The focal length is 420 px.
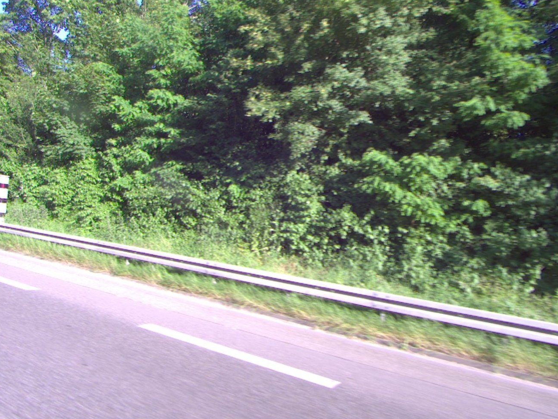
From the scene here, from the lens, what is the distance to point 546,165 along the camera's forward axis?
33.3 feet

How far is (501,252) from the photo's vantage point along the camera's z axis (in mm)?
9511

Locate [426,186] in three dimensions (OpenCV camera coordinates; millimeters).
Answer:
(3656, -537, 10682)

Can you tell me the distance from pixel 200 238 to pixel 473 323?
776 cm

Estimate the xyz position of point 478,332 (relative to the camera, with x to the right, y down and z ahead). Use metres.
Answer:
(3.46, 2.05, 7.36)

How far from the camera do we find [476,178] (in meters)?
10.8

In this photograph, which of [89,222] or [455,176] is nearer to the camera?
[455,176]

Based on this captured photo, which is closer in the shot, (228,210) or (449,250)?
(449,250)

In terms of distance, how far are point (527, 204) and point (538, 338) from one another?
4147 mm

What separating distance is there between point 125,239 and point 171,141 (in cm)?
357

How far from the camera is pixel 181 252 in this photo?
499 inches

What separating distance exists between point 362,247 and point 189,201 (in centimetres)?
599

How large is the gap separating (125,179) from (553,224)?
1345 cm

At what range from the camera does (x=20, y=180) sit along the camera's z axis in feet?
64.0

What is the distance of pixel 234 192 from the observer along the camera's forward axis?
524 inches

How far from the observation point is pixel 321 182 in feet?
40.5

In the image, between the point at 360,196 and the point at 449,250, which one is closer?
the point at 449,250

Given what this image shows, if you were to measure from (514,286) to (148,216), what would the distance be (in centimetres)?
1133

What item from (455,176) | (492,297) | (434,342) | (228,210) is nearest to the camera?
(434,342)

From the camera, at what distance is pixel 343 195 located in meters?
12.3

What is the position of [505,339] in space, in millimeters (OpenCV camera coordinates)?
(3661, 2038, 6887)

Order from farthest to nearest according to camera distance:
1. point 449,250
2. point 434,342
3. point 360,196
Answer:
point 360,196
point 449,250
point 434,342

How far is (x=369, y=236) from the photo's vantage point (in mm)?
11123
